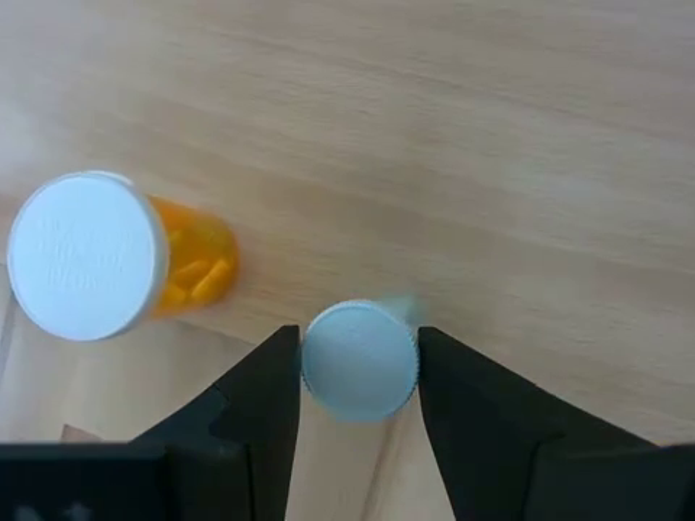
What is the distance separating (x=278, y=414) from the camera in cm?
7.5

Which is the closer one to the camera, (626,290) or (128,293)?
(128,293)

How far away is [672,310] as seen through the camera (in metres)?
0.16

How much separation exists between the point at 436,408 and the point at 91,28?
20.1 centimetres

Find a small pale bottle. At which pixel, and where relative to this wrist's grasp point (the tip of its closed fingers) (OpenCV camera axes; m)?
[356,359], offset (-0.001, 0.002, -0.007)

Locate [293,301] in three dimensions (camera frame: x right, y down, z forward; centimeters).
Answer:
(-2.1, 1.6, 17.6)

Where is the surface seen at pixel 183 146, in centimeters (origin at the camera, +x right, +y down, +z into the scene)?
(-6.5, -4.5, 18.3)

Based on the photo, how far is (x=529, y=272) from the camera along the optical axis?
0.545ft

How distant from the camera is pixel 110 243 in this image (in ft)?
0.38

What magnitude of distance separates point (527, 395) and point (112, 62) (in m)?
0.20

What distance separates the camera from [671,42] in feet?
0.53

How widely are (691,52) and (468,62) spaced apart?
0.07 m

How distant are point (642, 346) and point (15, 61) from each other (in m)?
0.27

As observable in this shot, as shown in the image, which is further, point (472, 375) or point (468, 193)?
point (468, 193)

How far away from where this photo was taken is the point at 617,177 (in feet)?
0.53

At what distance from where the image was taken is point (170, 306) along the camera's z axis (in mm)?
138

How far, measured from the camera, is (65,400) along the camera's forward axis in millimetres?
239

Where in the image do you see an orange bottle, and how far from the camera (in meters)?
[89,261], 0.115 meters

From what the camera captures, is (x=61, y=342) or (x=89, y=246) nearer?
(x=89, y=246)
